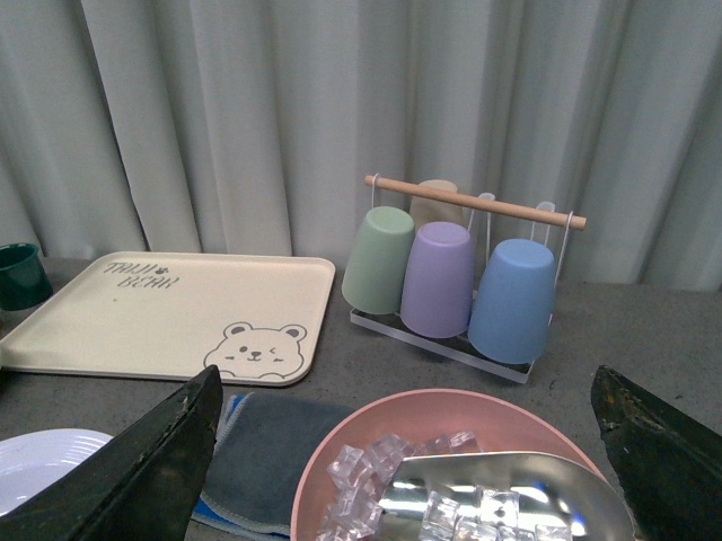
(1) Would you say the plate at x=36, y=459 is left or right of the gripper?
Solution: left
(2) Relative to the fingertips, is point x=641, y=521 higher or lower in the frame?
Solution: lower
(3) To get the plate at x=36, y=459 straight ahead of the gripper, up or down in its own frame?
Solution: down
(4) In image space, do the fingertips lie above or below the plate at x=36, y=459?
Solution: above
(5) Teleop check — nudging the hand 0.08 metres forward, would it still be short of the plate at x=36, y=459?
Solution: yes
